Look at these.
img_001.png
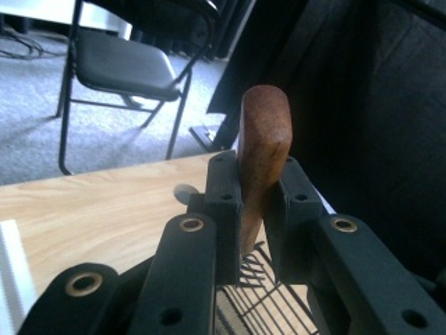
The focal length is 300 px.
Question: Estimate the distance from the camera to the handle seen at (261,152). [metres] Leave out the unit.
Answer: 0.078

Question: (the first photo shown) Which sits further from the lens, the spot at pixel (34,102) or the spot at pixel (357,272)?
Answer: spot at pixel (34,102)

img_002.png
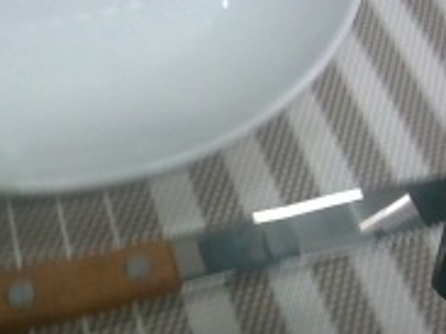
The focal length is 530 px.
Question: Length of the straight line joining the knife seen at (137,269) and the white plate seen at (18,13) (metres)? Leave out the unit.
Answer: 0.093

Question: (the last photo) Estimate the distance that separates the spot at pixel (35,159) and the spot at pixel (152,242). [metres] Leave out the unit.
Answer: 0.035

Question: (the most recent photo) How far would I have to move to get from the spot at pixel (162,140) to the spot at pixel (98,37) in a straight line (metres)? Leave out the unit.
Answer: 0.047

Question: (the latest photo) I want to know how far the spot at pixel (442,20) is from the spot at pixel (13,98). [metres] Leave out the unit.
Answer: 0.142

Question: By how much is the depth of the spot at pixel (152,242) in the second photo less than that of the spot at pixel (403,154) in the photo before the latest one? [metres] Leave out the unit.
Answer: 1.094

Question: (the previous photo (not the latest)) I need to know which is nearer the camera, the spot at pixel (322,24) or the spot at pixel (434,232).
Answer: spot at pixel (434,232)

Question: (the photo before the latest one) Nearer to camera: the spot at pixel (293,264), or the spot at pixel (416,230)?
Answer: spot at pixel (293,264)

